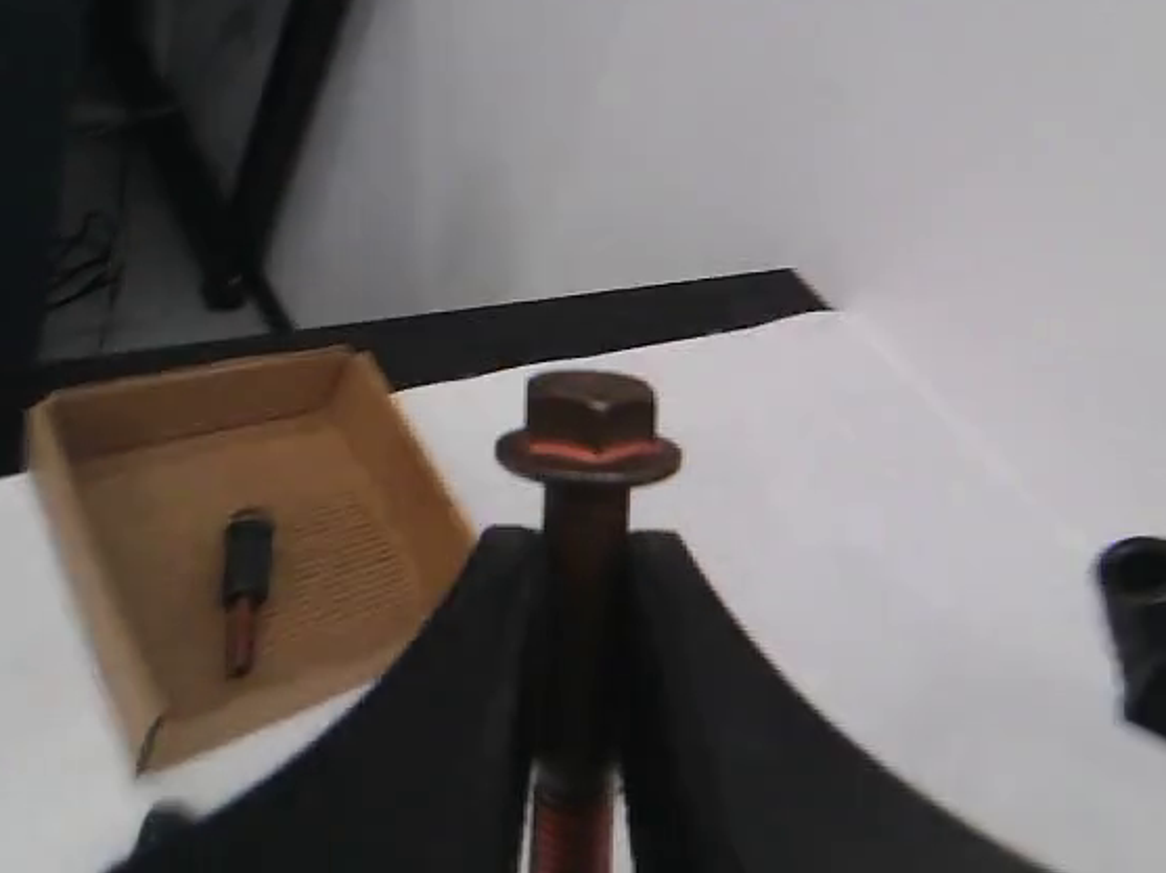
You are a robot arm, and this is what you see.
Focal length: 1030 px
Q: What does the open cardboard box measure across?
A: Approximately 158 mm.
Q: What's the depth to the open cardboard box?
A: That's 484 mm.
